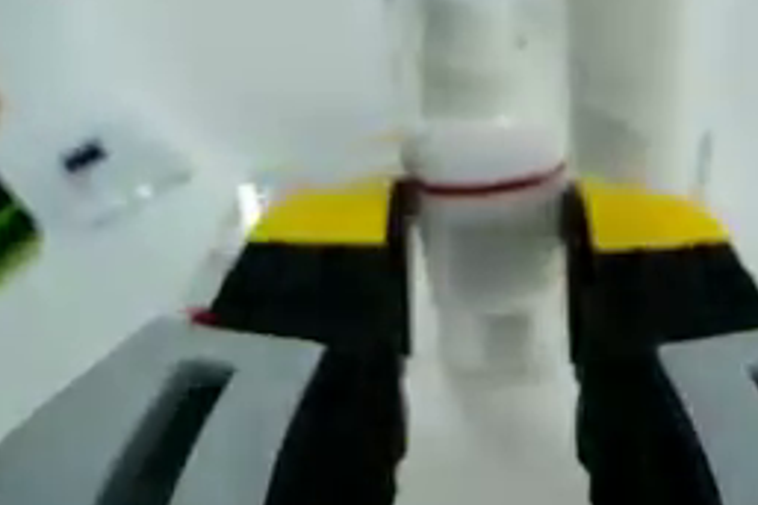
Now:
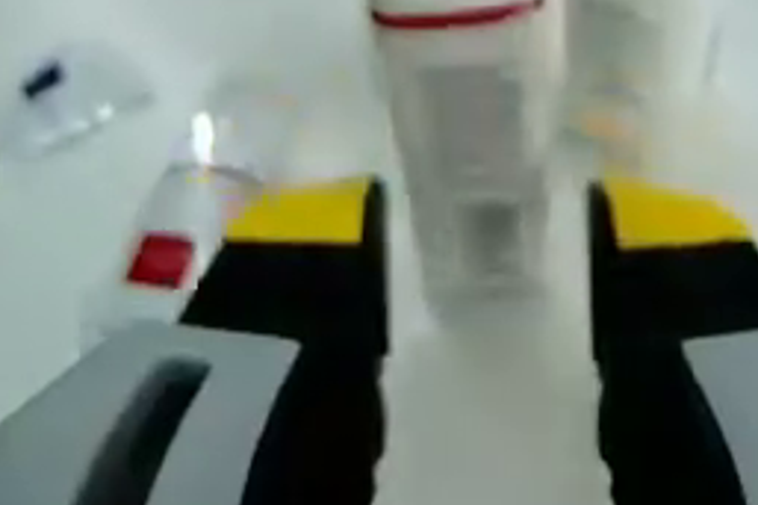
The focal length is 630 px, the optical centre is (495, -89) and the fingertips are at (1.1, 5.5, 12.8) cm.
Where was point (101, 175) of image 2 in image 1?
[143, 252]
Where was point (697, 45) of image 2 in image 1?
[688, 158]
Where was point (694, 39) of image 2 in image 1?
[685, 153]
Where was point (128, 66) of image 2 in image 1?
[166, 143]
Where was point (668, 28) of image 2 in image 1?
[661, 141]
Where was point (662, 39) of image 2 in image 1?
[656, 151]
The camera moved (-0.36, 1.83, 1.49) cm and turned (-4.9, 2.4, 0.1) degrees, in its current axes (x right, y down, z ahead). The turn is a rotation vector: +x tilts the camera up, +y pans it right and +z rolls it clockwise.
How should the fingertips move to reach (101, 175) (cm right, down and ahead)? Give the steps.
Match in image 1: (143, 252)
Lens distortion: too large to triangulate
Estimated depth ≈ 15.8 cm
Right of the camera ≈ -12.5 cm
Down from the camera ≈ 8.4 cm
From the fingertips = (right, down, depth) - fingertips = (-12.5, 8.4, 15.8) - (1.1, 5.5, 12.8) = (-13.6, 2.9, 3.0) cm
Would closing now pinch that exact spot? no
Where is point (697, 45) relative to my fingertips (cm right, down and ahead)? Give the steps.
Match in image 1: (688, 158)
Lens distortion: too large to triangulate
Estimated depth ≈ 14.8 cm
Right of the camera ≈ 5.0 cm
Down from the camera ≈ 3.3 cm
From the fingertips = (right, down, depth) - fingertips = (5.0, 3.3, 14.8) - (1.1, 5.5, 12.8) = (3.9, -2.2, 2.0) cm
Would closing now pinch that exact spot? no
